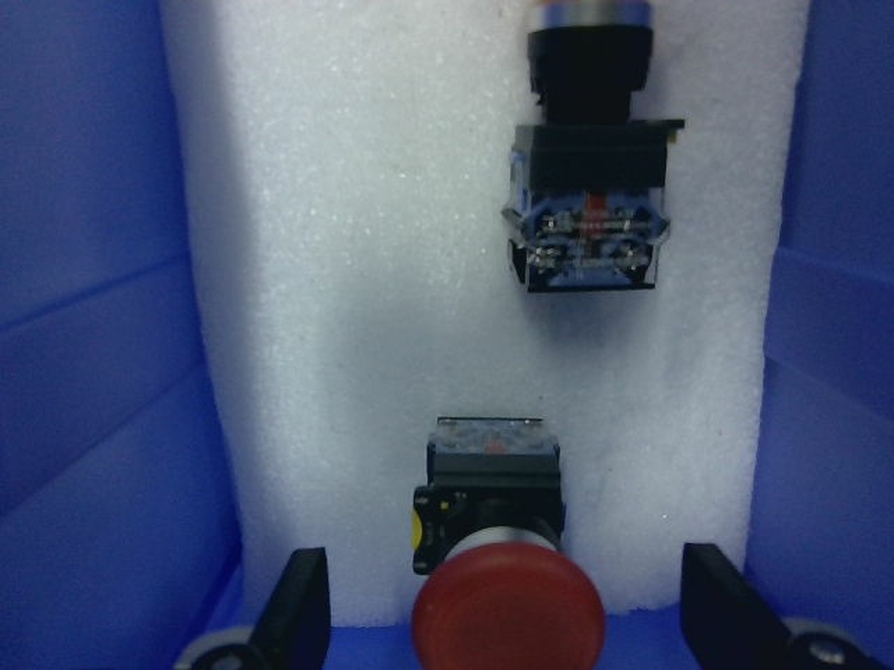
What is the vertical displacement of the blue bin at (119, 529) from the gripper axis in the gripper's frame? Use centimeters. In the gripper's frame, the blue bin sits relative to its pointing line, up or down, at 1.5 cm up.
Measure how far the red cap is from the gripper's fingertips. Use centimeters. The Euclidean distance from the gripper fingertips to the red cap is 3.7 cm.
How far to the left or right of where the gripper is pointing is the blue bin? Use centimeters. The side offset from the fingertips to the blue bin works out to 8.8 cm to the left.
